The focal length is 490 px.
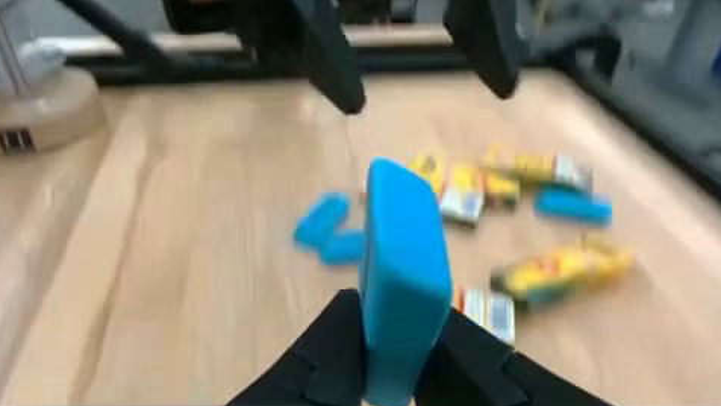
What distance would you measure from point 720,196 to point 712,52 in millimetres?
3376

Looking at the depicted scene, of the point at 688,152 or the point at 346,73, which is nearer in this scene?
the point at 346,73

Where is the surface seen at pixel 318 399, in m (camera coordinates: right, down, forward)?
(-0.005, 0.024, 0.059)

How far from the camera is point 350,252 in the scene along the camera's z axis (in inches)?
14.07

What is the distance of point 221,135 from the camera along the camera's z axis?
0.495 meters

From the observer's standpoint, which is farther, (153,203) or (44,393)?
(153,203)

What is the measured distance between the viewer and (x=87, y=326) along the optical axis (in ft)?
0.978

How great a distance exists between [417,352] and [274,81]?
57.2 cm

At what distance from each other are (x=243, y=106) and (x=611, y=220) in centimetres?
38.5

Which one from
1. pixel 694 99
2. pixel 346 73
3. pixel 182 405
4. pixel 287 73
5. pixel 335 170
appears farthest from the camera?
pixel 694 99

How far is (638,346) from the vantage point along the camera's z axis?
1.012ft

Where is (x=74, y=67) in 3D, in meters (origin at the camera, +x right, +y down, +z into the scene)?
(-0.340, -0.161, 0.569)

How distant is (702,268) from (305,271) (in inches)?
11.49

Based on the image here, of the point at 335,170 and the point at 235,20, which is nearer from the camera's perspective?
the point at 235,20

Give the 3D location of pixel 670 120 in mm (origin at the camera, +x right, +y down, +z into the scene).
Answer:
(1518, -403, 2492)

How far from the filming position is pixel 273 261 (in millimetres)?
353

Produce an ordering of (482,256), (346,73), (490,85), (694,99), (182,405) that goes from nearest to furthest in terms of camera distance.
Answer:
(346,73) → (490,85) → (182,405) → (482,256) → (694,99)

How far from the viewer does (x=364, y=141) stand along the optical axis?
1.636ft

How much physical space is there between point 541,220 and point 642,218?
8.6 centimetres

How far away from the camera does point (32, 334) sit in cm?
29.0

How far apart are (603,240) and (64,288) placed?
400 millimetres

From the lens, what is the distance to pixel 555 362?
0.970 feet

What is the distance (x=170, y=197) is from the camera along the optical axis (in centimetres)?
41.0
